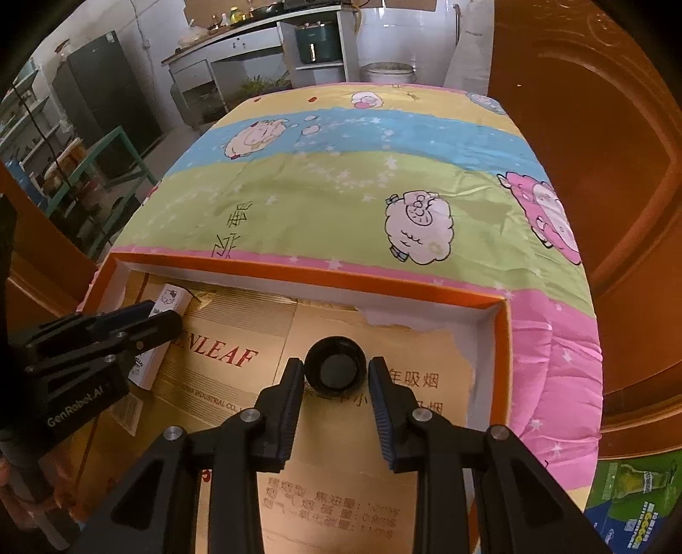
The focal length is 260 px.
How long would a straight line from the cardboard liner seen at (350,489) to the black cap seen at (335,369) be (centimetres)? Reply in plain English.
Estimated: 6.3 cm.
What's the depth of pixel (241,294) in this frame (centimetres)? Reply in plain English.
The camera is 16.3 cm from pixel (241,294).
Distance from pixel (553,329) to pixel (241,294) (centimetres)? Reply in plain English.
Roughly 20.5 cm in a straight line.
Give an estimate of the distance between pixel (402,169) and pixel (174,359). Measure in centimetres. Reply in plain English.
Somewhere around 23.5 cm.
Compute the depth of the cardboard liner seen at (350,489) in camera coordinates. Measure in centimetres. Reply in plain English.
10.2 cm from the camera.
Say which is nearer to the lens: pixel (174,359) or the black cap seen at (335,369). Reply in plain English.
the black cap seen at (335,369)
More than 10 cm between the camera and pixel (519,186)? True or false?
true
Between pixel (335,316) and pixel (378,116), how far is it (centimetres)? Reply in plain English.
roughly 27.0 cm
